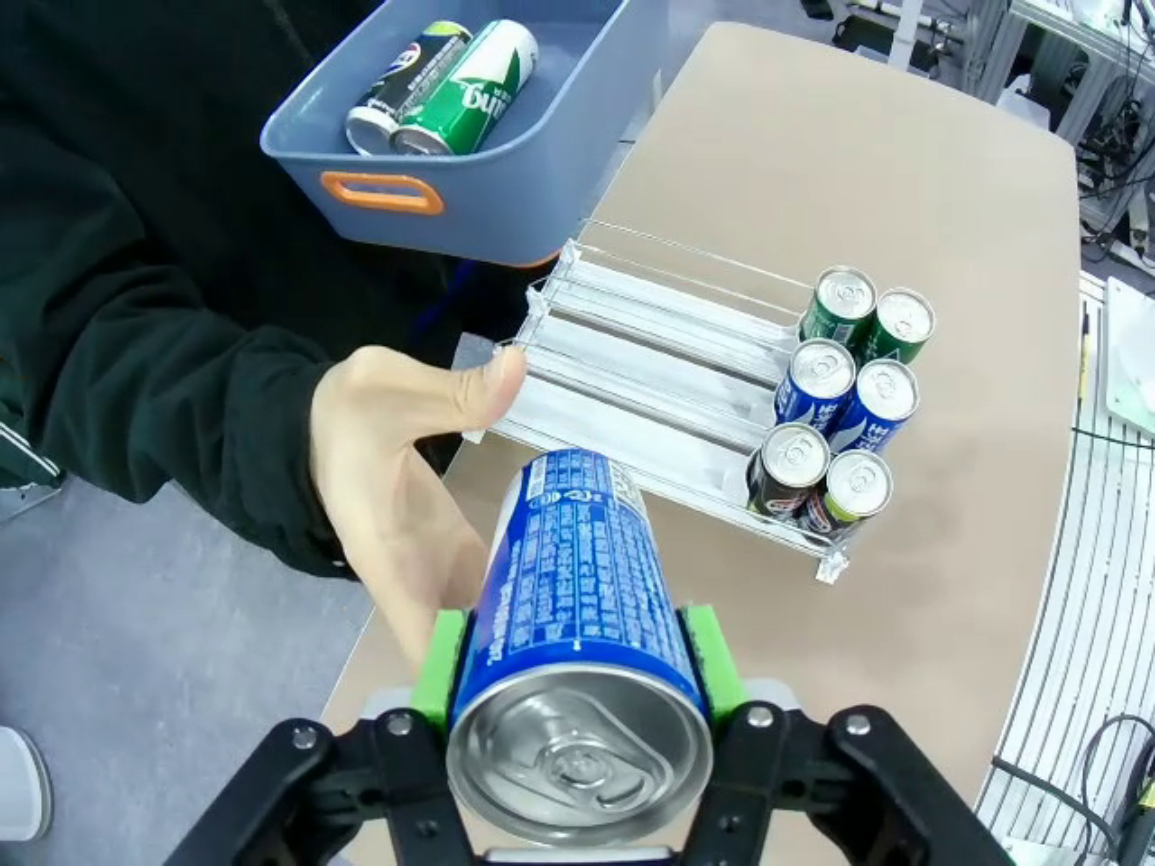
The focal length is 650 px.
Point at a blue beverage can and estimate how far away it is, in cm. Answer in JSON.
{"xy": [580, 729], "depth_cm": 10.4}
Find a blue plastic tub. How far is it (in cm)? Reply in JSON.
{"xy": [508, 202], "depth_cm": 32.6}
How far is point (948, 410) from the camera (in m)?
0.591
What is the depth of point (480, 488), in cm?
61.8
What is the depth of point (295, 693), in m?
1.425
